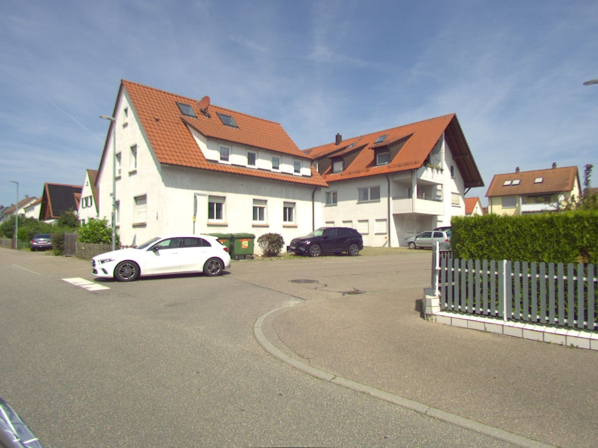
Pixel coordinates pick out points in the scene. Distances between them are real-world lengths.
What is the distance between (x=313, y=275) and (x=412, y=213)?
18266mm

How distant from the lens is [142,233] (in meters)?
18.4

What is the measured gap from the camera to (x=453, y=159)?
36962 mm

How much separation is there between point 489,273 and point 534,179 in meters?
56.6

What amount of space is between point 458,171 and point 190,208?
1172 inches

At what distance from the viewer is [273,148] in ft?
74.8

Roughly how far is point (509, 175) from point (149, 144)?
54727 millimetres

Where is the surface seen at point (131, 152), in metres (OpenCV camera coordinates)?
(-9.02, -3.78, 20.04)

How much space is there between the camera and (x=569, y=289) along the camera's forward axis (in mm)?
5214

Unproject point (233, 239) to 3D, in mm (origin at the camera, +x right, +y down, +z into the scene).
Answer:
(-3205, 714, 18245)

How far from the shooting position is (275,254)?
19.9 metres

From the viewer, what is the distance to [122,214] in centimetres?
2055

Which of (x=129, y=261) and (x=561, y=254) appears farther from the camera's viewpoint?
(x=129, y=261)

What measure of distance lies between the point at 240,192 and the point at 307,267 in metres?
6.14

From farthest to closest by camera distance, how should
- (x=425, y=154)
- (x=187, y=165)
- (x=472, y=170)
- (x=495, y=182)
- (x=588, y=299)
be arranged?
(x=495, y=182) → (x=472, y=170) → (x=425, y=154) → (x=187, y=165) → (x=588, y=299)

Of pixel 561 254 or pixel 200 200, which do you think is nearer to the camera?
pixel 561 254

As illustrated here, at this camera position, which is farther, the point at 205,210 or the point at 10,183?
the point at 10,183

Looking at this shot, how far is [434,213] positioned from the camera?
31788 mm

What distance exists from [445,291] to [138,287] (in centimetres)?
818

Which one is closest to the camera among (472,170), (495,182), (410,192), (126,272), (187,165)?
(126,272)

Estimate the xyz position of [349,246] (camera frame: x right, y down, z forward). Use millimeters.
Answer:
(2918, 1306, 21656)

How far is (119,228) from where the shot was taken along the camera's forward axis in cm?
2075

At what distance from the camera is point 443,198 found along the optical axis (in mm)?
33119
